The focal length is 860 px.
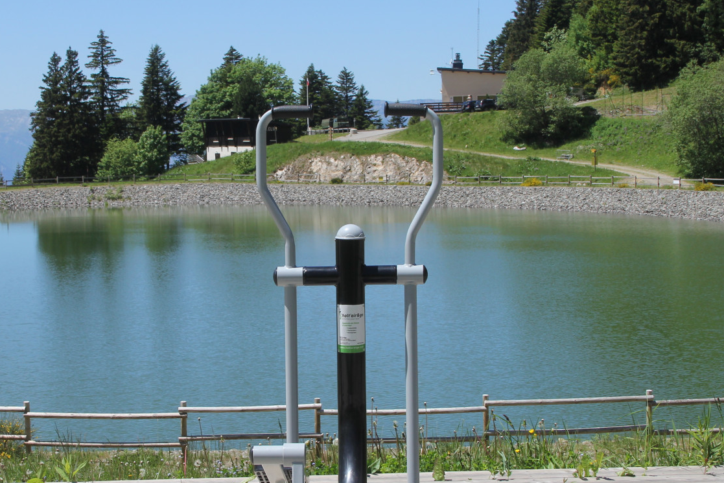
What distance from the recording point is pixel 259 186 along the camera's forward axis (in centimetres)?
469

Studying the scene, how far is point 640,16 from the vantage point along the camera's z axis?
249ft

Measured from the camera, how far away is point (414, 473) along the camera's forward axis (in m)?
4.53

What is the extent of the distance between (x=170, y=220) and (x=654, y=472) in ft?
184

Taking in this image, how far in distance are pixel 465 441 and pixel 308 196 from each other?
5836 cm

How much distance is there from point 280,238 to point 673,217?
2246 centimetres

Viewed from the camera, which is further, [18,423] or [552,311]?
[552,311]

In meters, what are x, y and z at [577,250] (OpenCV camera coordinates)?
(9.18, 0.41, 37.98)

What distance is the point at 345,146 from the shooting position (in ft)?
252

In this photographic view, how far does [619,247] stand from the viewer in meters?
38.4

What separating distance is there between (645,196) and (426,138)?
25526mm

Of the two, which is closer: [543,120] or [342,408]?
[342,408]

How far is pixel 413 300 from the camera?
4.50 m

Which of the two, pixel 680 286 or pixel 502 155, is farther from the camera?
pixel 502 155

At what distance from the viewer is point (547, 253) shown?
37.4 m

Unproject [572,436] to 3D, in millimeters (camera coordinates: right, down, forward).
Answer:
(3009, 2812, 12627)

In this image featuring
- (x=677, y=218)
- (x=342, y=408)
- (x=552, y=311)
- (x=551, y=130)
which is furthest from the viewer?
(x=551, y=130)

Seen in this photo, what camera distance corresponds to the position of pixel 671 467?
6097mm

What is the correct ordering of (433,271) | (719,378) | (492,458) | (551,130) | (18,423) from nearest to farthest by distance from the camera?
(492,458) → (18,423) → (719,378) → (433,271) → (551,130)

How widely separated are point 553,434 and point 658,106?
62.6 m

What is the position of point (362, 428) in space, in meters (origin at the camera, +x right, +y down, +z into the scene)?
(0.00, 0.94, 4.31)

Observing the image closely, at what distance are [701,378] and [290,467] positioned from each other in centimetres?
1493

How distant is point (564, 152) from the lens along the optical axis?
67824mm
